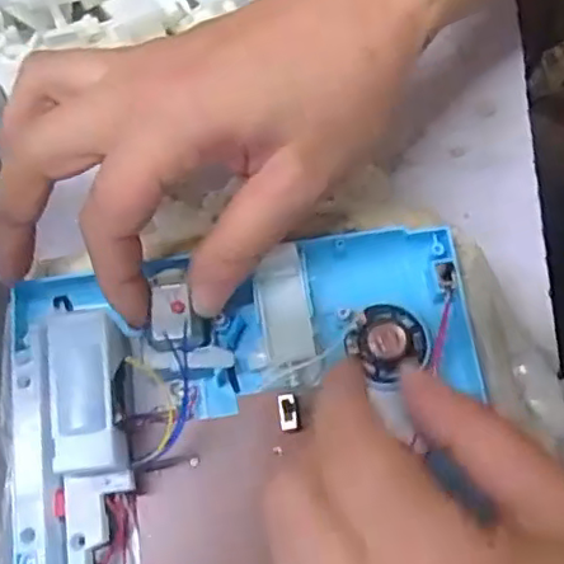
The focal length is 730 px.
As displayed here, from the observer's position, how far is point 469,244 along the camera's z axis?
27.5 centimetres

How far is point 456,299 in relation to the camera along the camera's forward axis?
0.265 meters

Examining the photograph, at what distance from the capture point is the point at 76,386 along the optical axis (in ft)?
0.750

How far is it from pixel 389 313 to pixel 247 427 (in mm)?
66

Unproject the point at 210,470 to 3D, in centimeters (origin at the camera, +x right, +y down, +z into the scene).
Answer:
(-2.5, 6.5, 25.0)

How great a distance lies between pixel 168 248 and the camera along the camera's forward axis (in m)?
0.277

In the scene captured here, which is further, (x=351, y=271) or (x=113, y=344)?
(x=351, y=271)

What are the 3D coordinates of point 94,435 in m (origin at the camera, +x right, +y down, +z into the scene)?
(-0.058, 0.047, 0.223)

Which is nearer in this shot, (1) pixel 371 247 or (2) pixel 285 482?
(2) pixel 285 482

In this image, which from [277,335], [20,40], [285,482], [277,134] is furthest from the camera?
[20,40]

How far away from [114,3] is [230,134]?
0.148 m

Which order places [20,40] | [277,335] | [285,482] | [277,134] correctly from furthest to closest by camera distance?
[20,40], [277,335], [277,134], [285,482]

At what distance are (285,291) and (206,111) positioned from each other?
3.19 inches

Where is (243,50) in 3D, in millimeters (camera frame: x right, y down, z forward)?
(-11, -68, 215)

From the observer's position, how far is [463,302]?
26.5 centimetres

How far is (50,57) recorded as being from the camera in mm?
251

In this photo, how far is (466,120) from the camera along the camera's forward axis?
1.091 ft

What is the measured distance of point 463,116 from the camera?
1.095 ft

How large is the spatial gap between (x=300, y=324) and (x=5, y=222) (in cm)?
10.8

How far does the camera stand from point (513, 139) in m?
0.326

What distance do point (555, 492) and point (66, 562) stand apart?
0.480ft

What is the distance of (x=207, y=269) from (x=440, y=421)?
0.293 feet
